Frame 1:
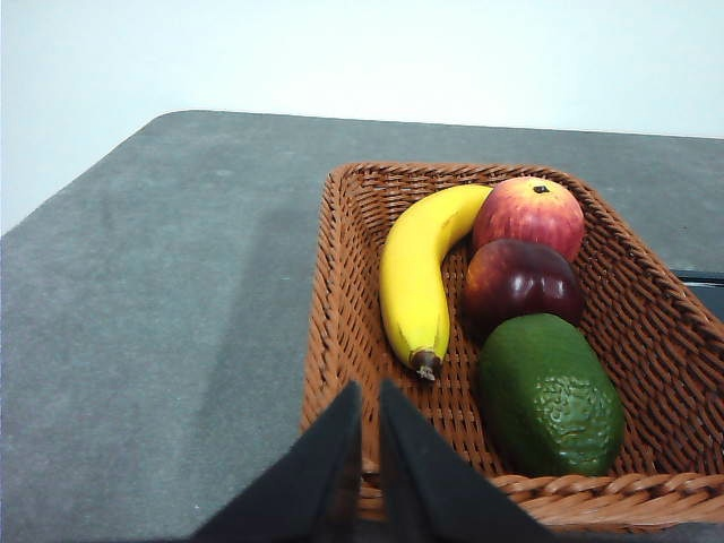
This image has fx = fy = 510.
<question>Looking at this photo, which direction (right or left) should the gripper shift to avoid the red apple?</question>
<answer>left</answer>
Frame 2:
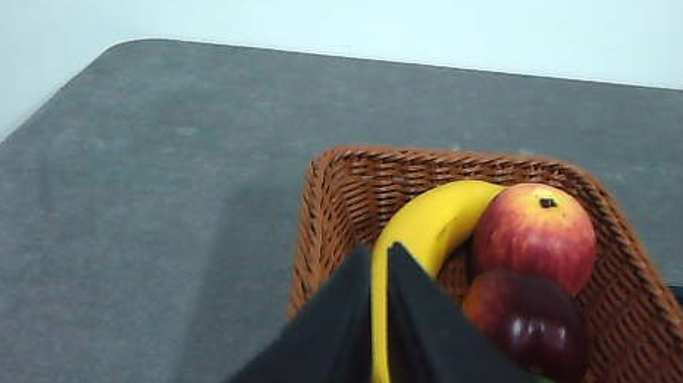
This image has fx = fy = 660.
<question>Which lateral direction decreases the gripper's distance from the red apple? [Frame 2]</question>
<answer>right</answer>
